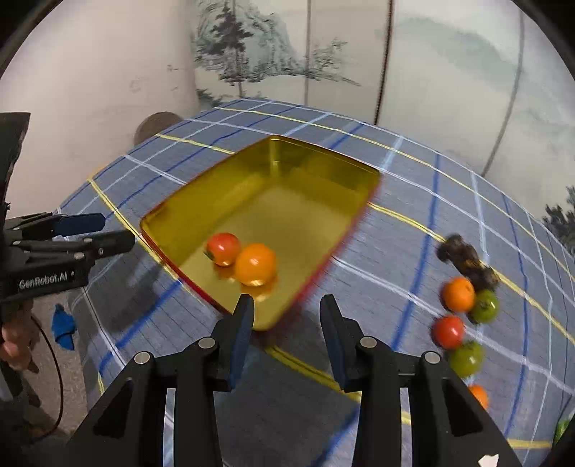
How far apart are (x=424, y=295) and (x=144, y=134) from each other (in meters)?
1.75

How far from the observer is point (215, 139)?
0.41 metres

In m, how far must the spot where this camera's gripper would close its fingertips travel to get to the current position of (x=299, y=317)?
0.06

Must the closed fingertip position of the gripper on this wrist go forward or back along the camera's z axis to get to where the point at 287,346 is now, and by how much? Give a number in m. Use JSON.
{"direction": "forward", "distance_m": 0.039}

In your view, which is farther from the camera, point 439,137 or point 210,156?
point 439,137

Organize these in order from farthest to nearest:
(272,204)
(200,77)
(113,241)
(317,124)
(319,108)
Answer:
(200,77) → (319,108) → (317,124) → (272,204) → (113,241)

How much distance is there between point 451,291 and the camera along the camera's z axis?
173mm

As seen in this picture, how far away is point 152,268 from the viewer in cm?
21.4

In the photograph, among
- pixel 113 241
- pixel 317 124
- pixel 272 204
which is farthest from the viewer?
pixel 317 124

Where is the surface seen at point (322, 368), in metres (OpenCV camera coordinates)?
(0.030, 0.100, 0.156)

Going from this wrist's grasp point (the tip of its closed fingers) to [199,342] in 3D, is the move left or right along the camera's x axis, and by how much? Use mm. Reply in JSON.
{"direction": "left", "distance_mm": 34}

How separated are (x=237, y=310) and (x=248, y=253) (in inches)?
3.68

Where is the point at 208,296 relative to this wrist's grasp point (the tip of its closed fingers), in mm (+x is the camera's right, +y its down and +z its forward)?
(-55, 1, 18)

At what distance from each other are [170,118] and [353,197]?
1680 mm

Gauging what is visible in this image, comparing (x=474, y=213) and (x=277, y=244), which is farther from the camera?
(x=474, y=213)

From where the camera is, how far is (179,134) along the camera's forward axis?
0.45m

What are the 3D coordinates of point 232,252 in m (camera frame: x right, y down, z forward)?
(-0.049, 0.008, 0.202)

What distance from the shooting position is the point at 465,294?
16.2 centimetres

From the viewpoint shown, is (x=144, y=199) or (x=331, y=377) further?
(x=144, y=199)

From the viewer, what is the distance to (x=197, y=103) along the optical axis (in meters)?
1.48

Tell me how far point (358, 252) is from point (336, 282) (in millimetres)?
46

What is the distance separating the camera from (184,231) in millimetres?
247

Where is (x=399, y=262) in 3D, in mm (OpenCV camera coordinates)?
(126, 21, 220)

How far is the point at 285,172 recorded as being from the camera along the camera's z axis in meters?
0.32

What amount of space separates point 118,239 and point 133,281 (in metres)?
0.10

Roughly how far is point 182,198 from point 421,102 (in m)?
0.84

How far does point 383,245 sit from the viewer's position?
0.23 m
